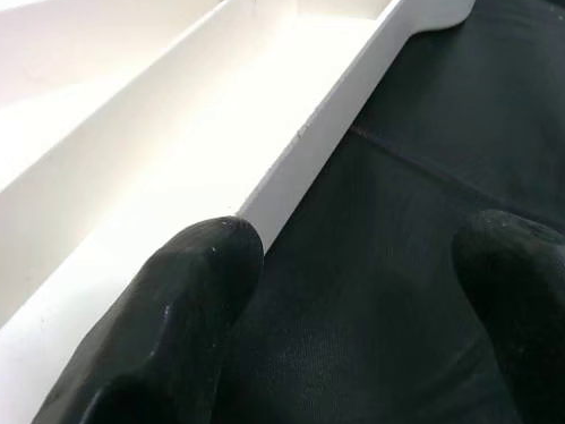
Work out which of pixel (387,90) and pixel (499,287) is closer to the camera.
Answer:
Pixel (499,287).
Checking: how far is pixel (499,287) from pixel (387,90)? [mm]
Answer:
147mm.
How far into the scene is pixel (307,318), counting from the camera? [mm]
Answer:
131mm.
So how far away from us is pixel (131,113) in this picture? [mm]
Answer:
151mm.
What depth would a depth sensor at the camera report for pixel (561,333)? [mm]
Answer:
61mm.
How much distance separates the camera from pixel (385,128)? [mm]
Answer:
190mm.
